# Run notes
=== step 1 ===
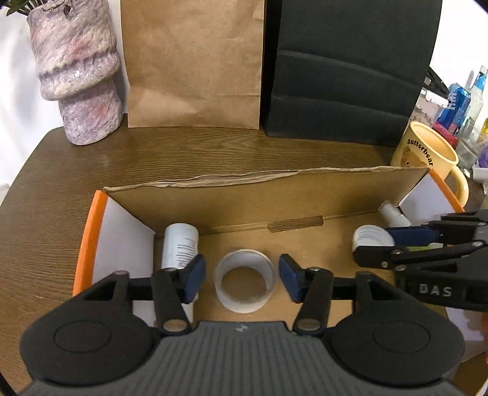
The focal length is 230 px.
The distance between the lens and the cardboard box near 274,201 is 19.3cm.
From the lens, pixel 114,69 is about 24.5cm away.
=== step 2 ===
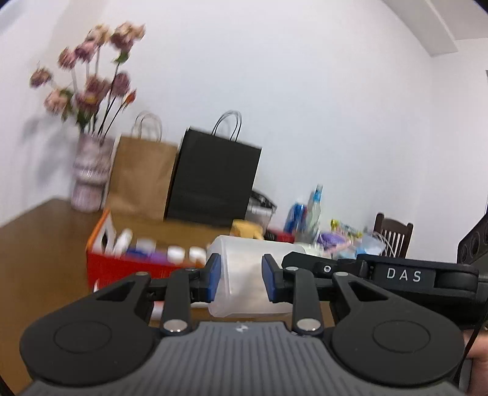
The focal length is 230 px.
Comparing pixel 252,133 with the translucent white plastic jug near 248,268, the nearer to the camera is the translucent white plastic jug near 248,268.
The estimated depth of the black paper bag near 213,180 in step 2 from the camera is 71.8cm.
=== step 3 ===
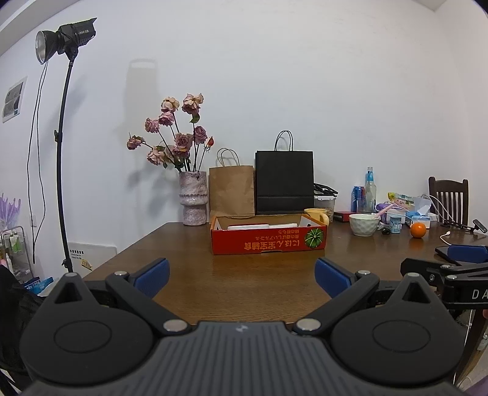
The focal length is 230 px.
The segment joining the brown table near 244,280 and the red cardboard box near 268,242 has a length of 18.0cm.
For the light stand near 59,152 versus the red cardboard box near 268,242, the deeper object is the light stand.
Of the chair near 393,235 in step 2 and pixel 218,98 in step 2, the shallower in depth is pixel 218,98 in step 2.
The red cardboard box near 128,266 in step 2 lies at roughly 29.9cm from the camera.
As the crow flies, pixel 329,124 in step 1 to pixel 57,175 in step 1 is 41.0cm.
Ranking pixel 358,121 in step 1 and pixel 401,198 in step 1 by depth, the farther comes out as pixel 358,121 in step 1.
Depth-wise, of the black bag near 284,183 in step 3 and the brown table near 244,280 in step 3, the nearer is the brown table.
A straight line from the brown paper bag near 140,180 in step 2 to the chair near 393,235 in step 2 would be 134.3cm long.
